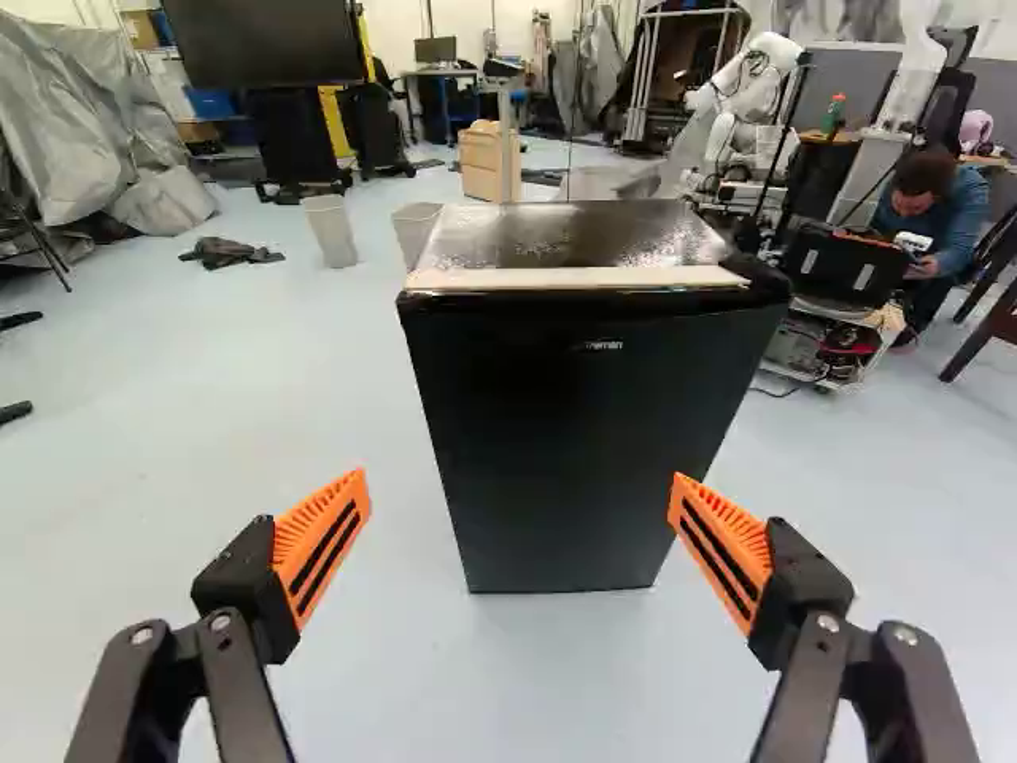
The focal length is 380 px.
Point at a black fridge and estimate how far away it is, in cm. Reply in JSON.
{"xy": [576, 422], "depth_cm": 56.4}
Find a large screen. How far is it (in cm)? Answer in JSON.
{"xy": [267, 38], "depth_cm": 288.2}
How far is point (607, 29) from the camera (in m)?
6.034
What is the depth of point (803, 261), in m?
1.305
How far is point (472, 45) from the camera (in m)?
5.950
